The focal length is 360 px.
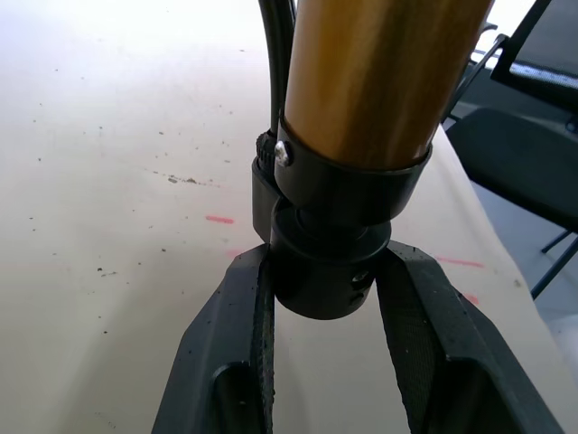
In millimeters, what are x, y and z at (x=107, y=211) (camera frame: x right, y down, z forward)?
(-74, -3, 143)

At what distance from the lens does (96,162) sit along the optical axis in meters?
0.163

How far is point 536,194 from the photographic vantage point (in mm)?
810

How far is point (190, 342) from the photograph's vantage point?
64 millimetres

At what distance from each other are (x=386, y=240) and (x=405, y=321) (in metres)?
0.018

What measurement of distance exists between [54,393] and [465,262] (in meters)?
0.157

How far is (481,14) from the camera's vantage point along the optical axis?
1.94 inches

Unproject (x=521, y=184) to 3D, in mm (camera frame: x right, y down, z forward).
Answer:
(542, -79, 828)

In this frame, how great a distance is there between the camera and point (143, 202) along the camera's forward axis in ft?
0.493

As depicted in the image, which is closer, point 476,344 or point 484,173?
point 476,344

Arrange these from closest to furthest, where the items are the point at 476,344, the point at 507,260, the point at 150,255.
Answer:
1. the point at 476,344
2. the point at 150,255
3. the point at 507,260

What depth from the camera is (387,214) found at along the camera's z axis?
7.0 centimetres

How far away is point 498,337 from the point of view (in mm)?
62

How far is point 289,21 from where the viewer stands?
2.79 inches

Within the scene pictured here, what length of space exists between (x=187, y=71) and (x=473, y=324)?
0.793 ft

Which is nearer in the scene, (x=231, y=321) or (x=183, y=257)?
(x=231, y=321)

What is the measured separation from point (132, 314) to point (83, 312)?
0.015m

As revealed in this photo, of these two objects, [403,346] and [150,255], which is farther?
[150,255]

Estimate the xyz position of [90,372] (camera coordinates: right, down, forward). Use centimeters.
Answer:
(-5.6, 4.3, 9.9)

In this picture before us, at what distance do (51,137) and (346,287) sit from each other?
0.166 metres

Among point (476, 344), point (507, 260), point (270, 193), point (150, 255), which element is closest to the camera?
point (476, 344)

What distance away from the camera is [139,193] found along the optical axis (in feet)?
0.507
